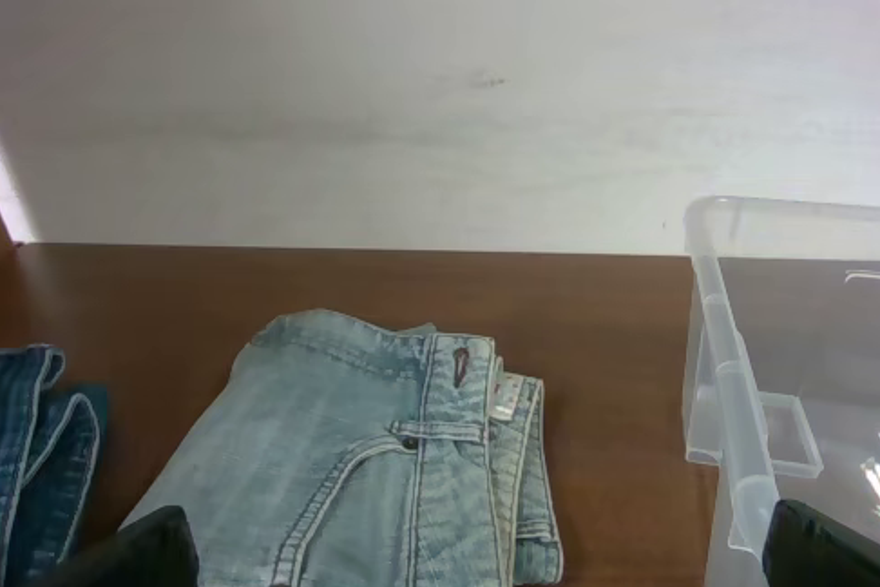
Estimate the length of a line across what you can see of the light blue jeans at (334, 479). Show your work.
Physical size ≈ 19.6 cm
Edge pixels: (158, 478), (546, 482)
Size in pixels = √((546 - 158)² + (482 - 478)²) = 388 px
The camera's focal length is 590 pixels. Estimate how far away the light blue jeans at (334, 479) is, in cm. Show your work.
Depth = focal length · physical size / size in pixels = 590 · 19.6 / 388 = 29.8 cm
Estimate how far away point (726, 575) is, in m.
0.220
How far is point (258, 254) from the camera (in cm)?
63.6
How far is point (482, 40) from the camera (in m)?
0.536
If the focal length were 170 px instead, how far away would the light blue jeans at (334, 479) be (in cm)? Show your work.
Depth = focal length · physical size / size in pixels = 170 · 19.6 / 388 = 8.6 cm
